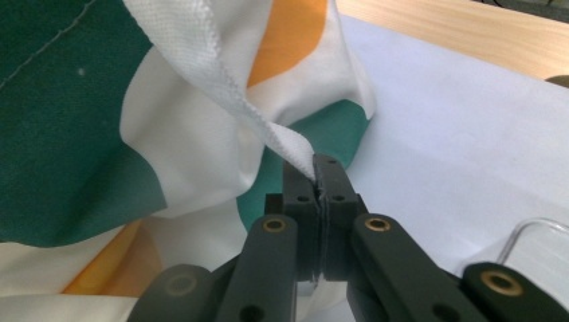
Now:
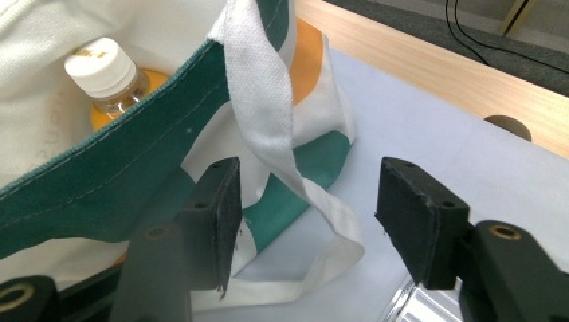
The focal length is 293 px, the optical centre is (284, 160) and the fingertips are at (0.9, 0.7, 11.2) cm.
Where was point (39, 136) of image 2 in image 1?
out of view
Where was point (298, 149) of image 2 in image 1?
[300, 123]
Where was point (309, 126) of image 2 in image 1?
[310, 92]
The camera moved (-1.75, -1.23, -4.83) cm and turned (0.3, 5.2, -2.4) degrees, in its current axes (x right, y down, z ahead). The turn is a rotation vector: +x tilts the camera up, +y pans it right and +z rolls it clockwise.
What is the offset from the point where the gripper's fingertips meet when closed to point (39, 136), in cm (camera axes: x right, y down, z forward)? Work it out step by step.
Same point in image 1: out of view, so can't triangulate
Depth ≈ 16.0 cm
Right of the camera = (x − centre x) × depth / focal length = (39 − 284) × 16.0 / 293 = -13.4 cm
Down from the camera = (y − centre y) × depth / focal length = (136 − 160) × 16.0 / 293 = -1.3 cm
Offset = (right, down, depth) − fingertips = (-13.4, -1.3, 16.0) − (0.9, 0.7, 11.2) = (-14.3, -2.0, 4.8) cm
Between the fingers? no
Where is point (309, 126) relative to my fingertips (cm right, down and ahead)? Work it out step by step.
Same point in image 1: (310, 92)
Lens distortion: small
Corrected for the turn = (310, 92) rotated by (-0.3, -5.2, 2.4) degrees = (286, 94)
Disparity in y = 94 − 126 = -32 px
Pixels from centre = 94 − 160 = -66 px
Depth = (focal length × move down − pixels from centre × move ahead) / disparity = (293 × (-1.23) − (-66) × (-4.83)) / (-32) = (-360.39 − 318.78) / (-32) = -679.17 / (-32) = 21.2 cm
Right of the camera = (x − centre x) × depth / focal length = (309 − 284) × 21.2 / 293 = 1.8 cm
Down from the camera = (y − centre y) × depth / focal length = (126 − 160) × 21.2 / 293 = -2.5 cm
Offset = (right, down, depth) − fingertips = (1.8, -2.5, 21.2) − (0.9, 0.7, 11.2) = (0.9, -3.2, 10.0) cm
Between the fingers? no
